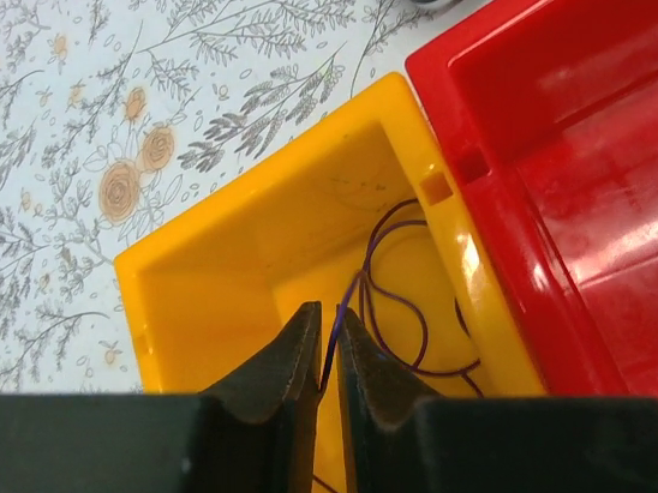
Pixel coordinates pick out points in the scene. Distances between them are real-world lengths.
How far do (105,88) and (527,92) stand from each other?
280 millimetres

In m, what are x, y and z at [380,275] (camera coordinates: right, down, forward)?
(0.022, 0.012, 0.200)

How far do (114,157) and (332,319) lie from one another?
0.621ft

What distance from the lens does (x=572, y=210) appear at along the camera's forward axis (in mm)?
166

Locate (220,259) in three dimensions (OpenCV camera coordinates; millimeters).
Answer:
(-40, 5, 173)

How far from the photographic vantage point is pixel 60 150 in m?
0.334

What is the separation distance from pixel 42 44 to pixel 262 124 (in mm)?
235

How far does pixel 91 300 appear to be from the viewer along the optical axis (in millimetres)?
301

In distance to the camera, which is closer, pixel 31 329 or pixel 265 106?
pixel 265 106

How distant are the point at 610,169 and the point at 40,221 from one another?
1.159ft

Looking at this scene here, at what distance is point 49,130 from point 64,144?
0.080ft

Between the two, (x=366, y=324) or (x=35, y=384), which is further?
(x=35, y=384)

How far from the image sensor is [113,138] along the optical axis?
30.5 cm

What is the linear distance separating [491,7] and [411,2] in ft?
0.366

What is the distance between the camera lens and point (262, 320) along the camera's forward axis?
20.7 centimetres

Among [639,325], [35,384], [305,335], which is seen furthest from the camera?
[35,384]

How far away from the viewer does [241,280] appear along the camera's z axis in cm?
19.6

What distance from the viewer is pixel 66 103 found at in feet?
1.102

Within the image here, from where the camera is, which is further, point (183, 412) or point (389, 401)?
point (389, 401)

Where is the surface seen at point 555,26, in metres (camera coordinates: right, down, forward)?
(0.054, -0.052, 0.112)

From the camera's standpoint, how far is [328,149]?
130mm

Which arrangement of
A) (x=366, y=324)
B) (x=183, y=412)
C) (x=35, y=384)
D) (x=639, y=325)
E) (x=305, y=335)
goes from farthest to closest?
1. (x=35, y=384)
2. (x=366, y=324)
3. (x=639, y=325)
4. (x=305, y=335)
5. (x=183, y=412)

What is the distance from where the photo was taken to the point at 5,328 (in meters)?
0.350
